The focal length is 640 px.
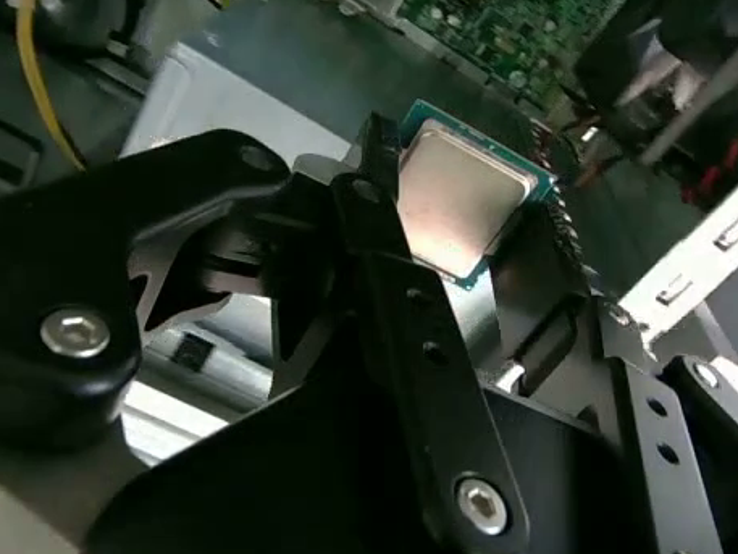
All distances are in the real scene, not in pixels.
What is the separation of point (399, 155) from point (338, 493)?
0.090 m

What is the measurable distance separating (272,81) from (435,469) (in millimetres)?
137

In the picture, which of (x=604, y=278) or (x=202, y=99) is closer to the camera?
(x=202, y=99)

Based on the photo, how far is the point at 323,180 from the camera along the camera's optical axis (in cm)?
12.2

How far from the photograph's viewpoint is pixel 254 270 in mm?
110

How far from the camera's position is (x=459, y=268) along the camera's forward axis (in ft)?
0.518

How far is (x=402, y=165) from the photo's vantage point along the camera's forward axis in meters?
0.142

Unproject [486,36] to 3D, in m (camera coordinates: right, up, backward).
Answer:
(0.055, 0.112, -0.289)

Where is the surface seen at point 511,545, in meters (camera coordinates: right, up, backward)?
(0.014, -0.026, -0.062)

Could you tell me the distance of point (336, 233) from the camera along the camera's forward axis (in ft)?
0.333

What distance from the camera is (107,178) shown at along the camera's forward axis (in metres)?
0.089

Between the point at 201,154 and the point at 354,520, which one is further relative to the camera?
the point at 201,154

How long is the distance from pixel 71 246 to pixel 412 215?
8.6cm

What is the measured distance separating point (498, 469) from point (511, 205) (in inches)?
3.47

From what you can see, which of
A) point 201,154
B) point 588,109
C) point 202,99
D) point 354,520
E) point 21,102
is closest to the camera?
point 354,520

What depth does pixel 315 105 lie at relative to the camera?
0.180 metres

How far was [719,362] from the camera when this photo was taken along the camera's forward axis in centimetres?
34.7

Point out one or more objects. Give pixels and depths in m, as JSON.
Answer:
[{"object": "cpu", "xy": [457, 196], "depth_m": 0.146}]
